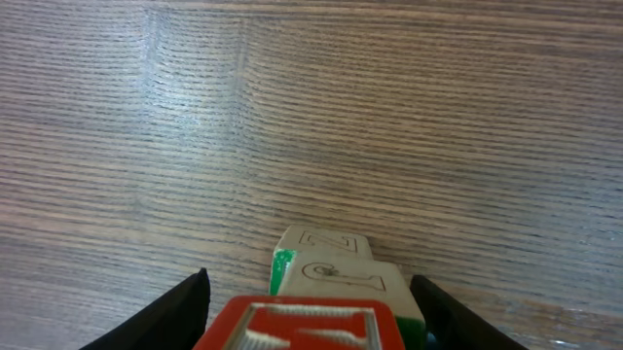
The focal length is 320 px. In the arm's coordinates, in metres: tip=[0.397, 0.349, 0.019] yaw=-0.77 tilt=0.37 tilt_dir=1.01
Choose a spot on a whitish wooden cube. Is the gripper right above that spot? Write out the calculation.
Whitish wooden cube: pixel (304, 238)
Spot straight below the gripper: (314, 257)
Error right in the picture: about -0.003 m
Error up in the picture: about 0.011 m
Picture right, in the arm's axes = (cos(yaw), sin(yaw)) = (cos(-0.77), sin(-0.77)) = (0.718, -0.696)
Picture up, in the arm's axes = (-sin(yaw), cos(yaw)) = (0.696, 0.718)
Move = error right * picture right + error up * picture up = -0.003 * (0.718, -0.696) + 0.011 * (0.696, 0.718) = (0.006, 0.010) m
New position = tip + move = (0.397, 0.349) + (0.006, 0.010) = (0.403, 0.359) m
Length of the move = sqrt(0.006^2 + 0.010^2) = 0.012 m
Lined up (within 0.02 m)? 0.012 < 0.02, so yes
